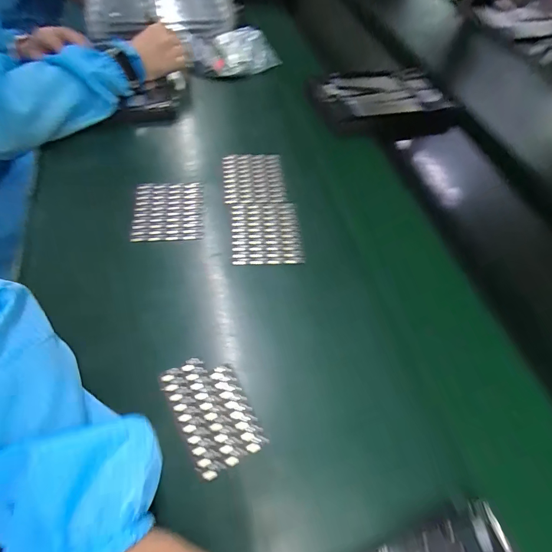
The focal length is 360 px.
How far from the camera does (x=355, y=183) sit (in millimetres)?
827

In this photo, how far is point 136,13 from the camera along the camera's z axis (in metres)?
0.703

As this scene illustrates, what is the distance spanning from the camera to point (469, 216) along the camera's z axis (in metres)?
0.891

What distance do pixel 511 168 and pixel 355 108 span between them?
0.432 metres

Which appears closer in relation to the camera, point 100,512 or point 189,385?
point 100,512

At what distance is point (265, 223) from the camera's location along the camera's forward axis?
0.463m

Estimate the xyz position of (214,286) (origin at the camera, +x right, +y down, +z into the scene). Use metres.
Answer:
(-0.067, 0.012, 0.397)

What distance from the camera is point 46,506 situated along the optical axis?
22.5 centimetres

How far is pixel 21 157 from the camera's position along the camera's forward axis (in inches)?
21.74

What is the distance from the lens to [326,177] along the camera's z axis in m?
0.827

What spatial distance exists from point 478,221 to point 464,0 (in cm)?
81.5

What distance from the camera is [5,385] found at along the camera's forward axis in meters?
0.243

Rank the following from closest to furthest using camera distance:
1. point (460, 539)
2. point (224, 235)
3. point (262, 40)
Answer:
point (460, 539) → point (224, 235) → point (262, 40)

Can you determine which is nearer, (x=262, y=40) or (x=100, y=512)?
(x=100, y=512)

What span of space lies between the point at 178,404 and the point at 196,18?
0.761m

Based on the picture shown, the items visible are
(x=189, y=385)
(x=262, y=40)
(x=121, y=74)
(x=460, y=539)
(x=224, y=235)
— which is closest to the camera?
(x=460, y=539)

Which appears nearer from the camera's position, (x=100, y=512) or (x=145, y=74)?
(x=100, y=512)

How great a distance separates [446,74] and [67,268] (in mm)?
1167

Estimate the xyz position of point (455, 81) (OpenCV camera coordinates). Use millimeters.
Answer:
(543, -588, 1086)

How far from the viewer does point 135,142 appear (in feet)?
1.961

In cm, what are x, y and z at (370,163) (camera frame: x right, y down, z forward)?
(20.1, -24.1, 76.6)

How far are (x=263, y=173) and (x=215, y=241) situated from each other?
0.539ft

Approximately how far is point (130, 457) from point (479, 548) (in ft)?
0.832
